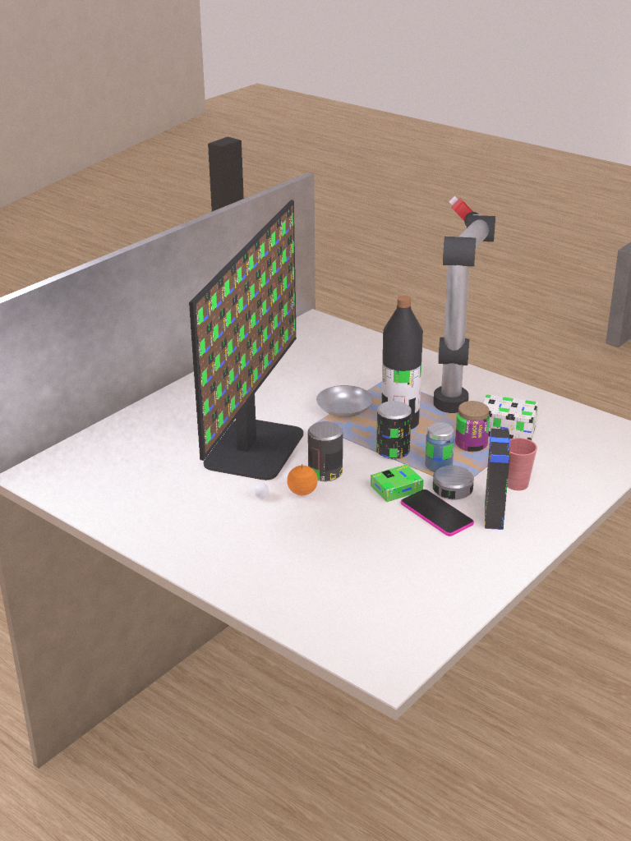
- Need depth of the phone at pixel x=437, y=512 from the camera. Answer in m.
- About 2.39 meters.
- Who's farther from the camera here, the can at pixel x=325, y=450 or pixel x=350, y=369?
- Farther: pixel x=350, y=369
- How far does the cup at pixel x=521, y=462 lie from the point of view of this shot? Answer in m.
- 2.43 meters, roughly.
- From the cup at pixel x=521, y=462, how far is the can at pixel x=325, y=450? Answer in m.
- The distance is about 0.41 meters.
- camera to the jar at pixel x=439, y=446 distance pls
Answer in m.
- It's 2.49 meters away.
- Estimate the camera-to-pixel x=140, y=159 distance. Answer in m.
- 7.04 meters, roughly.
